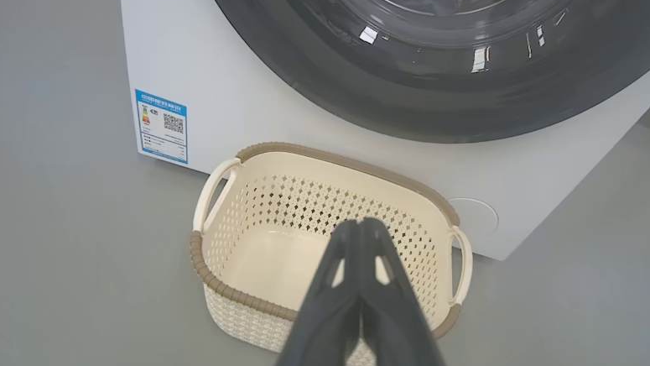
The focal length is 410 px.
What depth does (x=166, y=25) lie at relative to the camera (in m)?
0.44

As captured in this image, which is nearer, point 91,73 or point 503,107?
point 503,107

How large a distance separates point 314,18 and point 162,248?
1.105 feet

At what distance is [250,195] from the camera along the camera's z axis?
523mm

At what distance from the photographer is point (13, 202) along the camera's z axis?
0.52 metres

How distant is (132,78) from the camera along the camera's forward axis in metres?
0.50

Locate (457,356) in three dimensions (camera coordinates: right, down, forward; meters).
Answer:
(0.166, 0.218, 0.506)

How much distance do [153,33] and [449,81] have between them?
31.9 centimetres

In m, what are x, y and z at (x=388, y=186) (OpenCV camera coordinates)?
(0.083, 0.005, 0.521)

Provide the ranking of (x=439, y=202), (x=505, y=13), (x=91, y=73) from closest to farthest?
(x=505, y=13) → (x=439, y=202) → (x=91, y=73)

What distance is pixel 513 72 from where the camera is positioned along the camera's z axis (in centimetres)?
36.5

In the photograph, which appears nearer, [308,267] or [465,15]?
[465,15]

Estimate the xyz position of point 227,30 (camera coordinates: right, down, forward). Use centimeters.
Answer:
(-10.1, -15.9, 42.6)

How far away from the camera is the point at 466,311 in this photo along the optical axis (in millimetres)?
554

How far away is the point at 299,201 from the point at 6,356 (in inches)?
13.17

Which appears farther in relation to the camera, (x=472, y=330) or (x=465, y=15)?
(x=472, y=330)

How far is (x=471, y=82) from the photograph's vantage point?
0.38m

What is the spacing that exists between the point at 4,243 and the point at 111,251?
110 mm

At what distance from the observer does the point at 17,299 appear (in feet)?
1.49

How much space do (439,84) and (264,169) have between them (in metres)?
0.24

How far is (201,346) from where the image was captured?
46.3 centimetres

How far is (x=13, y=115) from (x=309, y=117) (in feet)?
1.43

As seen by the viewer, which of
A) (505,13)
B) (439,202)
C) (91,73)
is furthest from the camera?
(91,73)
